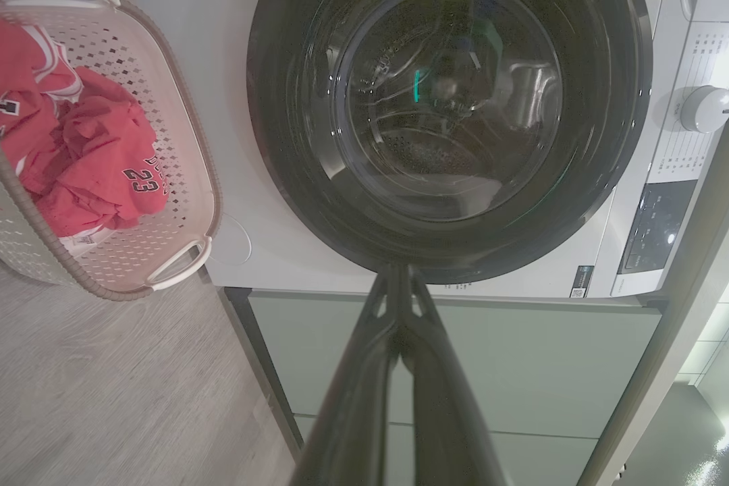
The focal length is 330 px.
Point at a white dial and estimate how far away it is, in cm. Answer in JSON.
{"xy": [707, 106], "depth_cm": 40.0}
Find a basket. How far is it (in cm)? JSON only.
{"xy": [113, 41], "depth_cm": 37.0}
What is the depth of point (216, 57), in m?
0.440
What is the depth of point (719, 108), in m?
0.400
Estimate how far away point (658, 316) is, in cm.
59.9
